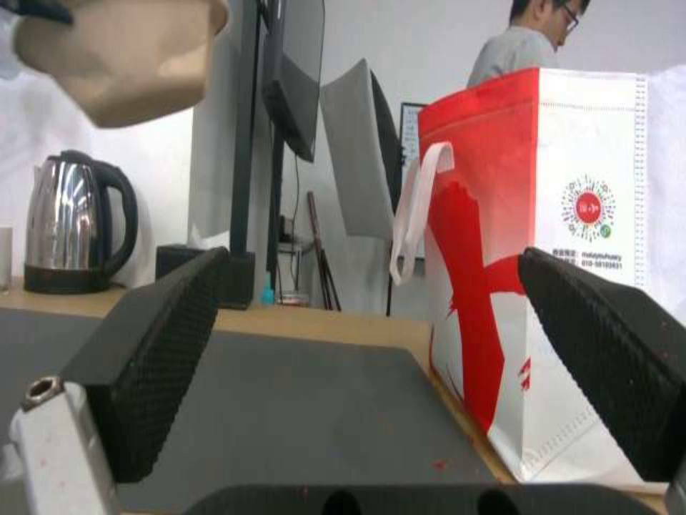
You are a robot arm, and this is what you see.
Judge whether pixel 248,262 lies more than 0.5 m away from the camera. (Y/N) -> Y
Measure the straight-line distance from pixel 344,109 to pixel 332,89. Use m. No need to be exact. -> 0.1 m
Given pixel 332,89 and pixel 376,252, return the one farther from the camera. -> pixel 376,252
